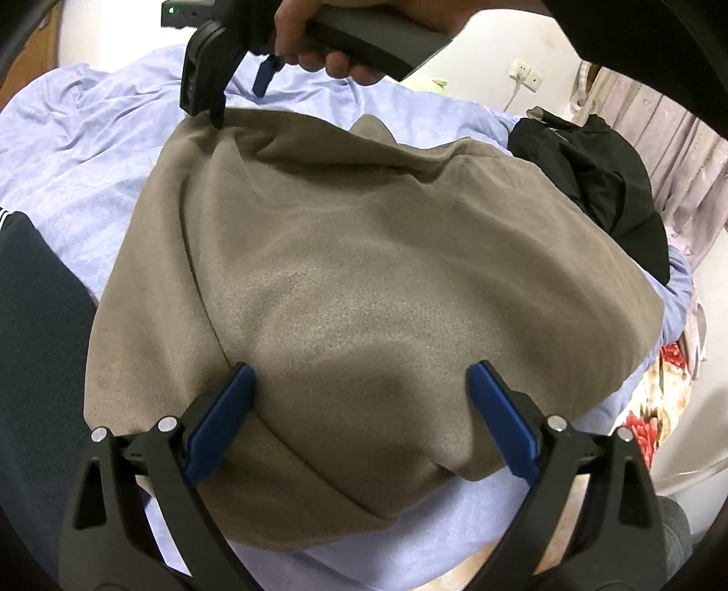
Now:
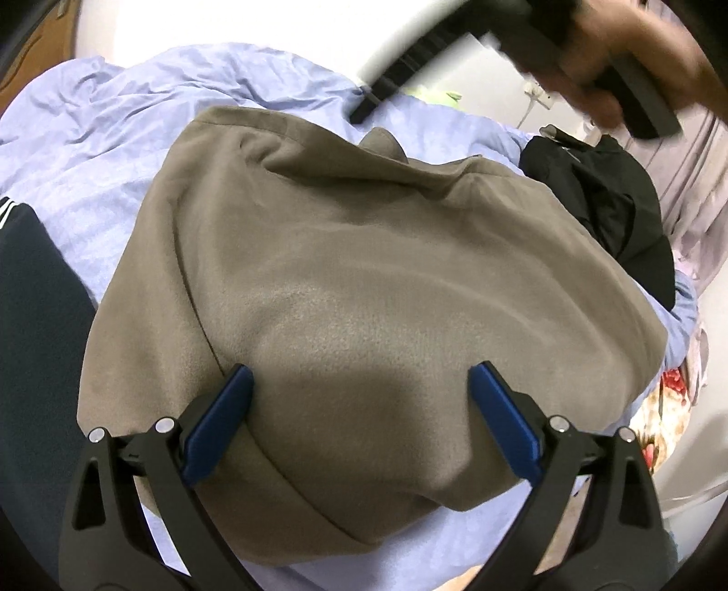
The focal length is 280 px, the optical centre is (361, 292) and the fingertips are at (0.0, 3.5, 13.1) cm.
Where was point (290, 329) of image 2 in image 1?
[292, 309]
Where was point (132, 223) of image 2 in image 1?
[128, 220]
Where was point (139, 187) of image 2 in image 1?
[133, 185]
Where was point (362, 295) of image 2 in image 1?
[362, 272]
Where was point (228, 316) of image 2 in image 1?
[230, 300]
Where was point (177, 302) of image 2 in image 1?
[182, 292]
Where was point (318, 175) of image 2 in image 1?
[311, 162]
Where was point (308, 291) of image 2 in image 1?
[309, 270]
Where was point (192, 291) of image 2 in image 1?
[197, 278]
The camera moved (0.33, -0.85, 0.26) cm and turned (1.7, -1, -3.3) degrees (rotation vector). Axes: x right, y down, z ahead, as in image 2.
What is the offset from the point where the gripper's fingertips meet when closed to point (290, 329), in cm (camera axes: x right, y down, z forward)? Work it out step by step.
In image 1: (292, 309)
Lens distortion: too large to triangulate
Depth by eye ≈ 12.2 cm
Right of the camera = (x - centre x) × depth / focal length = (290 - 361) × 12.2 / 280 = -3.1 cm
Down from the camera = (y - centre y) × depth / focal length = (329 - 292) × 12.2 / 280 = 1.6 cm
From the fingertips = (right, down, depth) - fingertips = (-3.1, 1.6, 12.2) - (0.0, 3.5, 13.1) = (-3.1, -1.9, -0.9) cm
Between the fingers? no
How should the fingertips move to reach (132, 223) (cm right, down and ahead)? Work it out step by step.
In image 1: (128, 220)
Lens distortion: too large to triangulate
Depth by eye ≈ 17.1 cm
Right of the camera ≈ -19.4 cm
Down from the camera ≈ -5.9 cm
From the fingertips = (right, down, depth) - fingertips = (-19.4, -5.9, 17.1) - (0.0, 3.5, 13.1) = (-19.4, -9.4, 4.0) cm
Between the fingers? no
